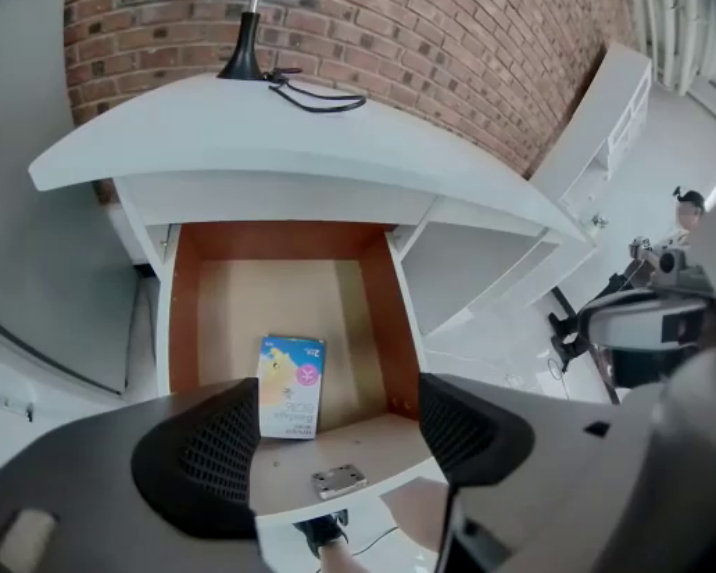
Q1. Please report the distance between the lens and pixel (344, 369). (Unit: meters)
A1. 0.315

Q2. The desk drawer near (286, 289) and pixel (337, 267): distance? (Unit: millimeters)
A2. 102

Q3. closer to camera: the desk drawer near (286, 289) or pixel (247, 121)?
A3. pixel (247, 121)

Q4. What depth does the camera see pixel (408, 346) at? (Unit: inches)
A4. 10.9

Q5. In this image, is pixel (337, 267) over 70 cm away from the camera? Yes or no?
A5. No.

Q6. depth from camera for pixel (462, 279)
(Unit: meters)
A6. 0.777

